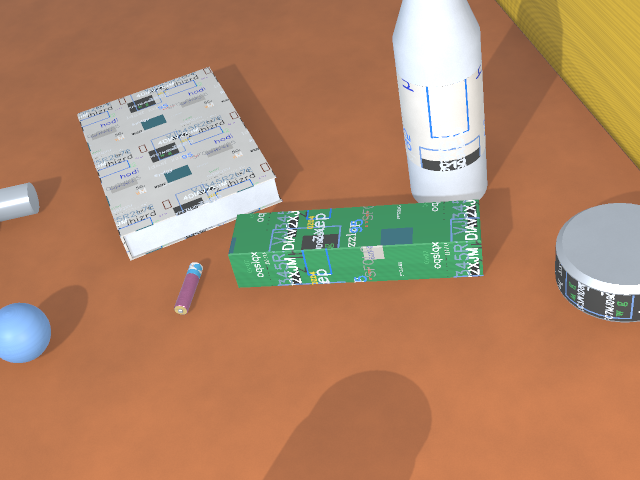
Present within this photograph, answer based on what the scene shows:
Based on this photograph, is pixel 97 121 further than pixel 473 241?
Yes

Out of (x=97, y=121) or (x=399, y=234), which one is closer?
(x=399, y=234)

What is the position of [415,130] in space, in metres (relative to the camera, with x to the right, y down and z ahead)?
(0.069, -0.079, 0.650)

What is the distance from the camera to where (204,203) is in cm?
70.5

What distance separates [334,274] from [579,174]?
8.28 inches

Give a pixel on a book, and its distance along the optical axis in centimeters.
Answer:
(176,162), 75.0 centimeters

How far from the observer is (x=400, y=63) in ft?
2.033

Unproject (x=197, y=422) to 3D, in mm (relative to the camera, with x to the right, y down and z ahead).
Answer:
(-80, 119, 587)

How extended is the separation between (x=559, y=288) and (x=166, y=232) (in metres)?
0.302

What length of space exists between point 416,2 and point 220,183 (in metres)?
0.223

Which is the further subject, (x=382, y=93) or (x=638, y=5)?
(x=382, y=93)

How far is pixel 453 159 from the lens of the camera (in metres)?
0.658

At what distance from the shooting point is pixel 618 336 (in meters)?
0.582

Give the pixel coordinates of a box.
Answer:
[358, 244]

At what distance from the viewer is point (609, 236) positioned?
0.598 metres

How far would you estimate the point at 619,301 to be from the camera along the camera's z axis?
0.571 metres

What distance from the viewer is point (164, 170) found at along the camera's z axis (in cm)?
74.4

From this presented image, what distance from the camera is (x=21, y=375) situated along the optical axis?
0.642 m

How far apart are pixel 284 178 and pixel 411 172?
0.118 metres
